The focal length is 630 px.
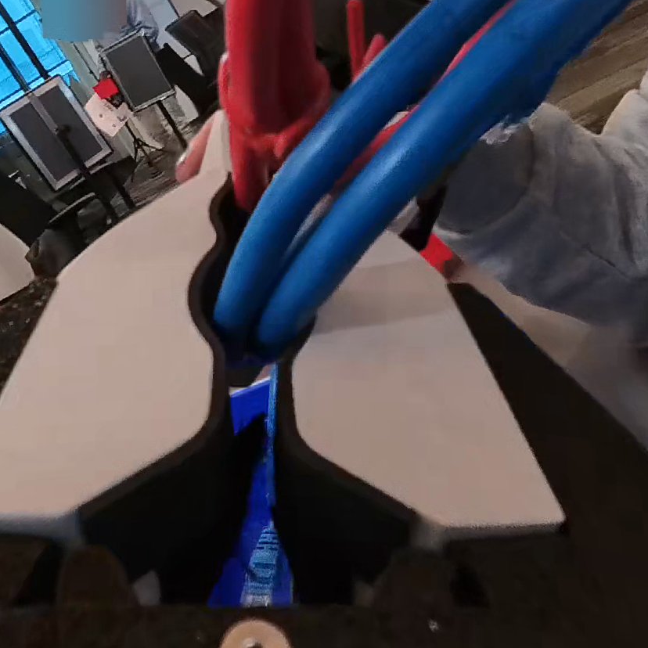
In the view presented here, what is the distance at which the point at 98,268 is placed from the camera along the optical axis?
0.093 m

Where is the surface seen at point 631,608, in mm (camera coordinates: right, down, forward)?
(27, 24, 65)

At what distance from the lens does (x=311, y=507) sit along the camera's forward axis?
77 millimetres

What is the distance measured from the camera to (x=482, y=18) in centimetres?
6.9

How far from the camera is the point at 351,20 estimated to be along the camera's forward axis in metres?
0.239

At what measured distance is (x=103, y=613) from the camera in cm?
5.5

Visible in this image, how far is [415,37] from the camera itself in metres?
0.072

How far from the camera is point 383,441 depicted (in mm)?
76

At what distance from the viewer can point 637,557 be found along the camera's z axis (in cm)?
6.9

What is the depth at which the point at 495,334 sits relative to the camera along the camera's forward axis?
0.297 ft
